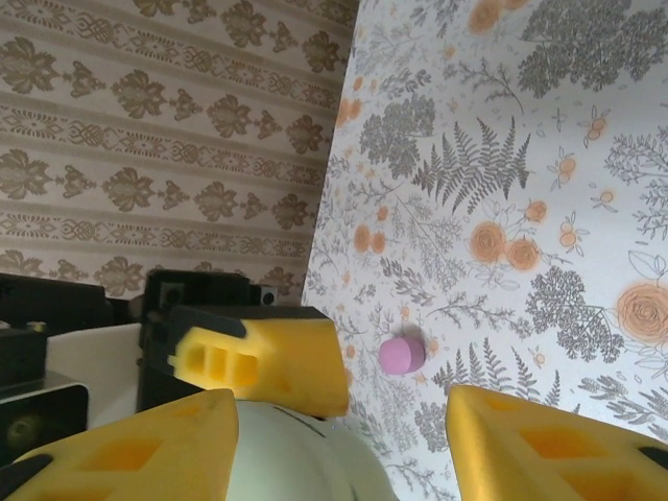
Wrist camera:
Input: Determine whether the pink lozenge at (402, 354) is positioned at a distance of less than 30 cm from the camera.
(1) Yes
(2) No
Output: (2) No
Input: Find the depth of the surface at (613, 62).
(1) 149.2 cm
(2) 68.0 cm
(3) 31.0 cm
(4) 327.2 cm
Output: (3) 31.0 cm
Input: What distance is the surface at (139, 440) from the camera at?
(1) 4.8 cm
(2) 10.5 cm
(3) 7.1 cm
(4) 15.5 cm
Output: (3) 7.1 cm
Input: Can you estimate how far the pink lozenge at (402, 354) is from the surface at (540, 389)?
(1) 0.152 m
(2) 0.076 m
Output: (1) 0.152 m
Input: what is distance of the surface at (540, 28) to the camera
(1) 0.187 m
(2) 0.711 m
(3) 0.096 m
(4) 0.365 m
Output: (4) 0.365 m
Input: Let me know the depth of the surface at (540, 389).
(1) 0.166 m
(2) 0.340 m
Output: (2) 0.340 m
